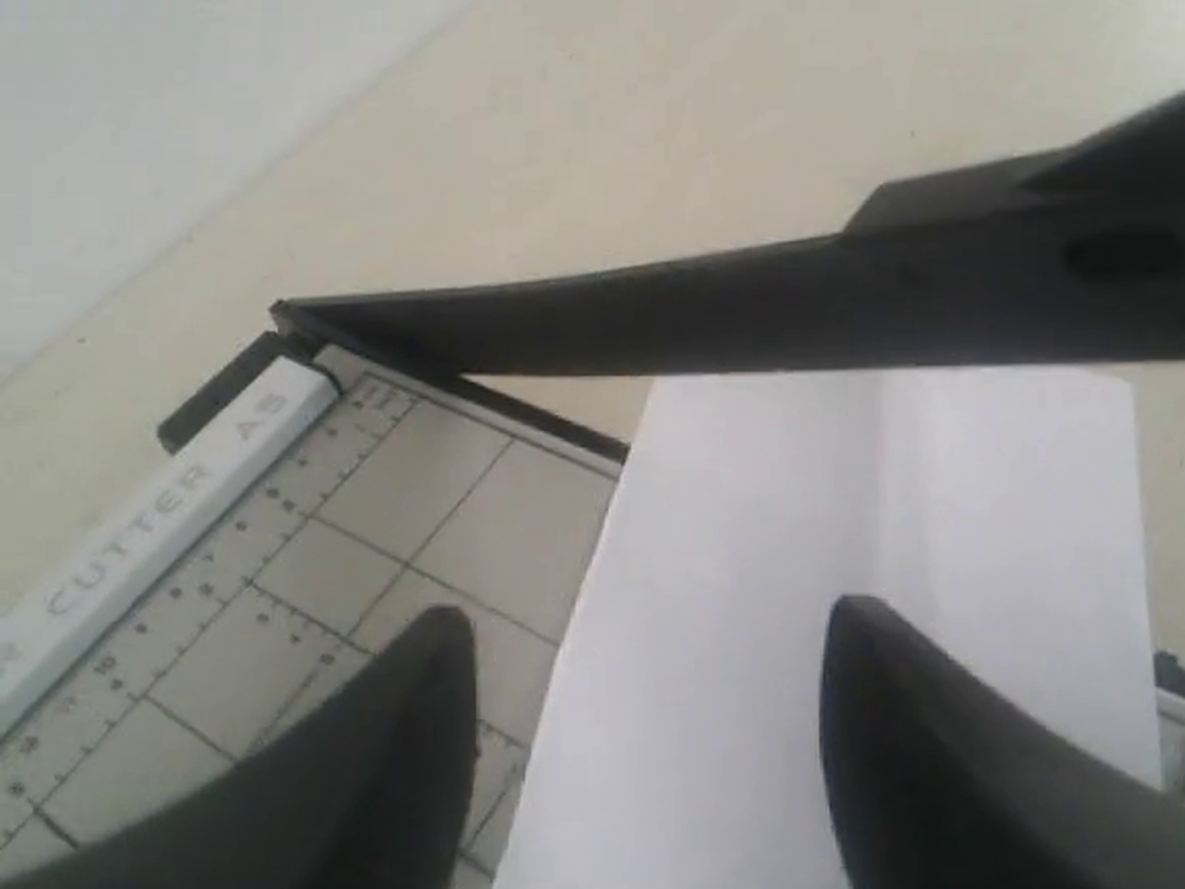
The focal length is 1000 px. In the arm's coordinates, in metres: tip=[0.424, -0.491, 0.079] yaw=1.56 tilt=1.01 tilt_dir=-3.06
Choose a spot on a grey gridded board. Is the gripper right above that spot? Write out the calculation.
Grey gridded board: at (246, 612)
Where the gripper would land: (716, 855)
Error right in the picture ≈ -0.101 m
Error up in the picture ≈ 0.057 m
Picture right, in the arm's axes = (cos(yaw), sin(yaw)) = (cos(1.56), sin(1.56)) = (0.011, 1.000)
Picture up, in the arm's axes = (-sin(yaw), cos(yaw)) = (-1.000, 0.011)
Move = error right * picture right + error up * picture up = -0.101 * (0.011, 1.000) + 0.057 * (-1.000, 0.011) = (-0.058, -0.100) m
Goal = tip + move = (0.424, -0.491) + (-0.058, -0.100) = (0.366, -0.591) m
Distance to move = sqrt((-0.058)^2 + (-0.100)^2) = 0.116 m
Lined up (within 0.02 m)? 0.116 >= 0.02, so no
